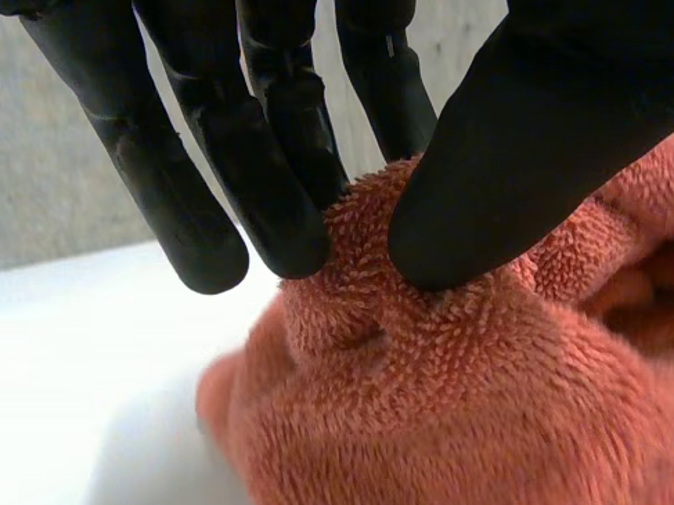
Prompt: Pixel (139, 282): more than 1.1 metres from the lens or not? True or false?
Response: false

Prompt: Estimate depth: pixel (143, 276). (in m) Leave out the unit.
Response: 0.475

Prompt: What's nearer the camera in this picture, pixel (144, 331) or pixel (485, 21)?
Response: pixel (144, 331)

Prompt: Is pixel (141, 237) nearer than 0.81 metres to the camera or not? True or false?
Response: true

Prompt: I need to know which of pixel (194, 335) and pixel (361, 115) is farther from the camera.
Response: pixel (361, 115)

